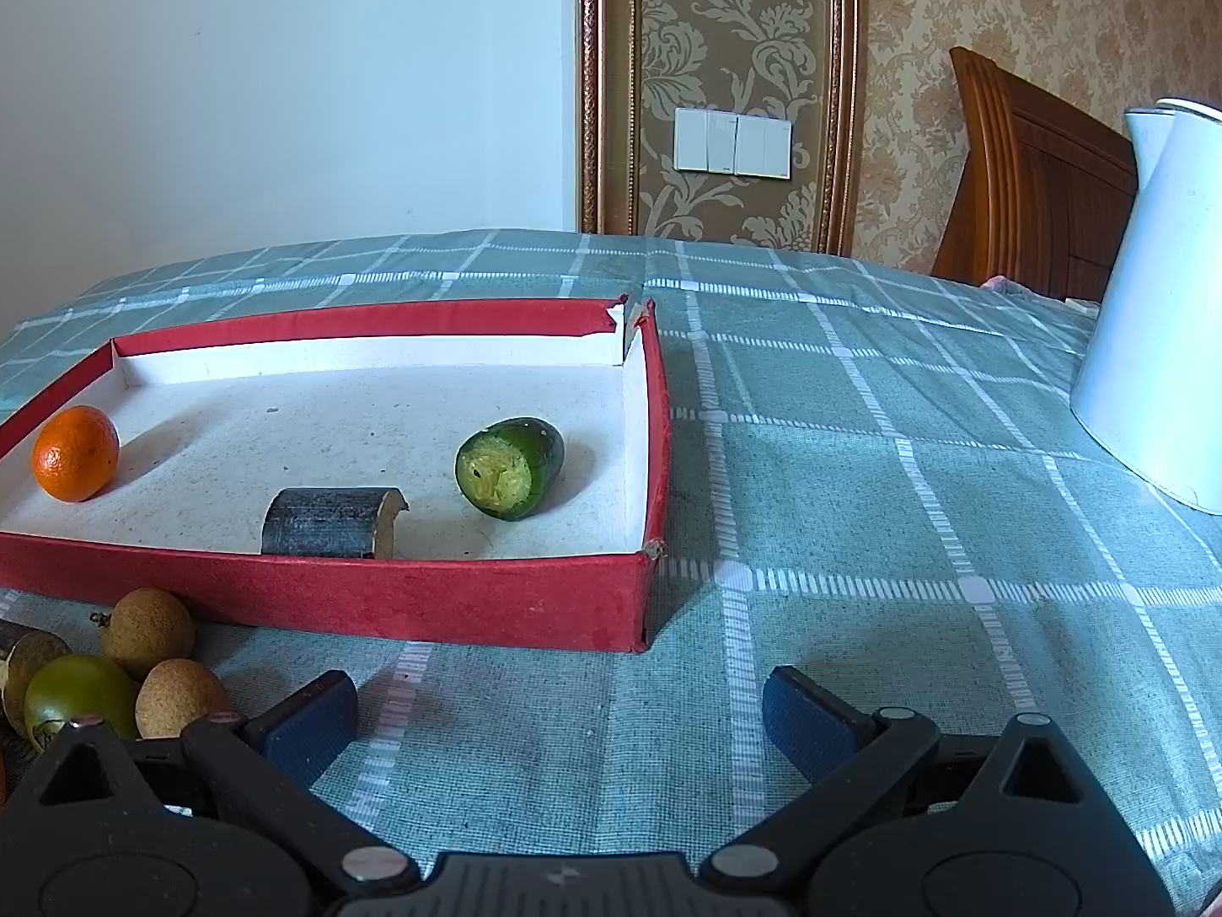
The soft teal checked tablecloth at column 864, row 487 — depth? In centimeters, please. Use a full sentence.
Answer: Along the camera's viewing axis, the soft teal checked tablecloth at column 864, row 487 is 23.0 cm out.
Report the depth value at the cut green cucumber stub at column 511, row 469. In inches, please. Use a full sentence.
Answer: The cut green cucumber stub at column 511, row 469 lies at roughly 7.9 in from the camera.
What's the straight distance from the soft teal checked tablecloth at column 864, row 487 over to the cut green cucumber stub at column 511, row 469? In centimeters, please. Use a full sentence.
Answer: A string stretched from the soft teal checked tablecloth at column 864, row 487 to the cut green cucumber stub at column 511, row 469 would measure 13.9 cm.
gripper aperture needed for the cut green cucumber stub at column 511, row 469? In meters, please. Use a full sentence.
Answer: The width across the cut green cucumber stub at column 511, row 469 works out to 0.032 m.
